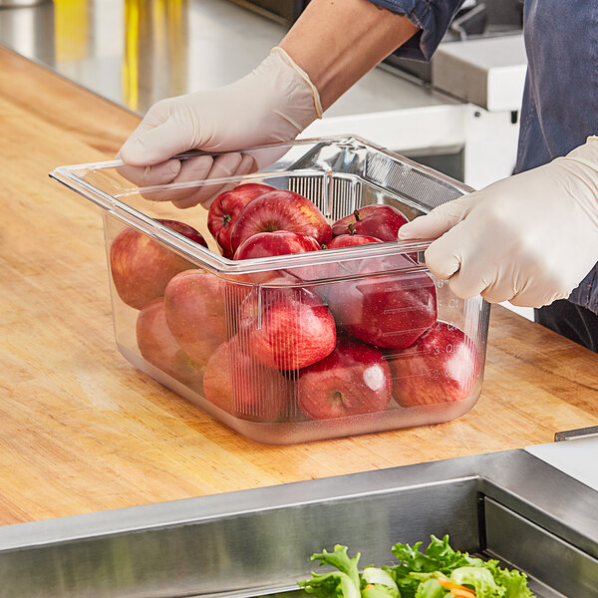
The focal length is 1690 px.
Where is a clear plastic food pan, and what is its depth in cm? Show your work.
Pixel: (287, 303)
Edge pixels: (51, 174), (481, 363)
Apparent size = sqrt((481 - 51)**2 + (363 - 174)**2) = 470 px
True size ~ 35.0 cm
Depth = focal length * true size / apparent size = 1690 * 35.0 / 470 = 125.9 cm
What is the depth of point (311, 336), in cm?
120.5
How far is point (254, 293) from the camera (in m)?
1.201
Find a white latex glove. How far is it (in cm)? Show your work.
Pixel: (219, 130)
Edge pixels: (126, 175), (311, 84)
Apparent size = sqrt((311 - 126)**2 + (175 - 84)**2) = 206 px
True size ~ 18.9 cm
Depth = focal length * true size / apparent size = 1690 * 18.9 / 206 = 155.1 cm
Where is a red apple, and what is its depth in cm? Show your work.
Pixel: (385, 302)
Edge pixels: (328, 302), (436, 302)
Apparent size = 436 - 328 = 108 px
True size ~ 7.8 cm
Depth = focal length * true size / apparent size = 1690 * 7.8 / 108 = 122.1 cm
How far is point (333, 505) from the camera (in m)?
1.180
